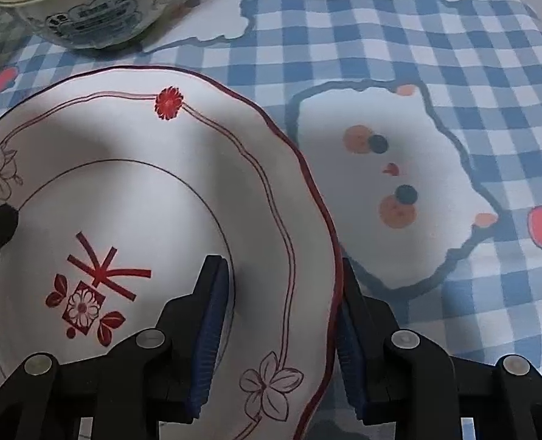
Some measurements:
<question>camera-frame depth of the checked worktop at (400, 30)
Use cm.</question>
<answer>18.8 cm.</answer>
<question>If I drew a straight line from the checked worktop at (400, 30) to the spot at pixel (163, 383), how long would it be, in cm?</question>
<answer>20.9 cm.</answer>
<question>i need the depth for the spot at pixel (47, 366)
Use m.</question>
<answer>0.068 m.</answer>
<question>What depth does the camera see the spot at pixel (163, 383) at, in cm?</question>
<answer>7.2 cm.</answer>
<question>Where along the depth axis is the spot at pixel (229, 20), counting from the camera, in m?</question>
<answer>0.198 m.</answer>
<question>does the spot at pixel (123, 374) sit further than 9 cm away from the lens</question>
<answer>No.</answer>
